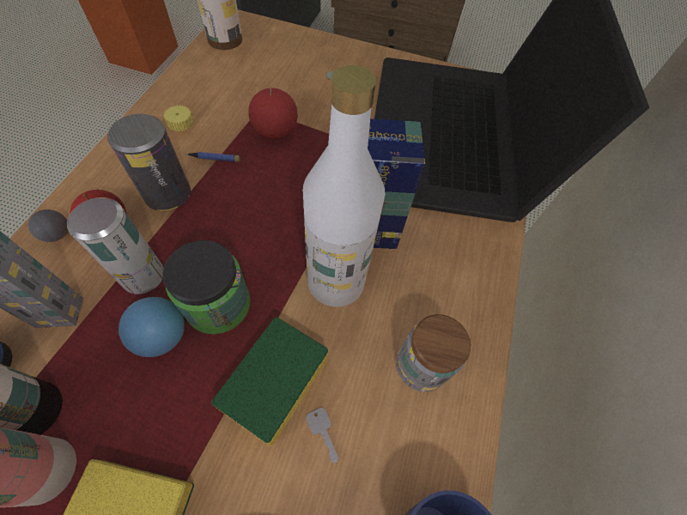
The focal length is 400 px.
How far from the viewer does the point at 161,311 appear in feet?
1.40

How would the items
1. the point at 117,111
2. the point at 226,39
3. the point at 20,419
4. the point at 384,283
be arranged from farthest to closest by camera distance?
the point at 117,111 > the point at 226,39 > the point at 384,283 > the point at 20,419

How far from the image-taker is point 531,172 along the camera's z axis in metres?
0.57

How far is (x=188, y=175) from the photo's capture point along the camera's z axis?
23.71 inches

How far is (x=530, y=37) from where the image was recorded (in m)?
0.68

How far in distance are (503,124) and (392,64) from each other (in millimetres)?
237

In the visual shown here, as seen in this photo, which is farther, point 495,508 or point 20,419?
point 495,508

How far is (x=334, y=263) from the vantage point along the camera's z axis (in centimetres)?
40.9

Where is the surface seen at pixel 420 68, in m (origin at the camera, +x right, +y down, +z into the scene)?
(0.145, -0.357, 0.747)

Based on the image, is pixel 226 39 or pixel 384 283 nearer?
pixel 384 283

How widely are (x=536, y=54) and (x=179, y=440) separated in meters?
0.75

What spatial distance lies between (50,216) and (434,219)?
515 millimetres

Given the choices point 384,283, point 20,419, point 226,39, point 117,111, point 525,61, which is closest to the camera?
point 20,419

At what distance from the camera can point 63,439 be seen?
414mm

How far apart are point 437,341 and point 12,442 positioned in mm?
378

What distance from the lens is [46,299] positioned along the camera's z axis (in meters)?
0.42

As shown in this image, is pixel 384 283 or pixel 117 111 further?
pixel 117 111

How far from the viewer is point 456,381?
469mm

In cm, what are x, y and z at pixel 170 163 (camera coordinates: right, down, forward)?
(-22.2, -12.0, 50.7)

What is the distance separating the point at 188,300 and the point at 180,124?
368 mm

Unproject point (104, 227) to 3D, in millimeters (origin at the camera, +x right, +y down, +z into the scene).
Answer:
(-236, -30, 391)

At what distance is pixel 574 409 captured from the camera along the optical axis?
61.3 centimetres

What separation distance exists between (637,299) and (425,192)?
1.073 ft
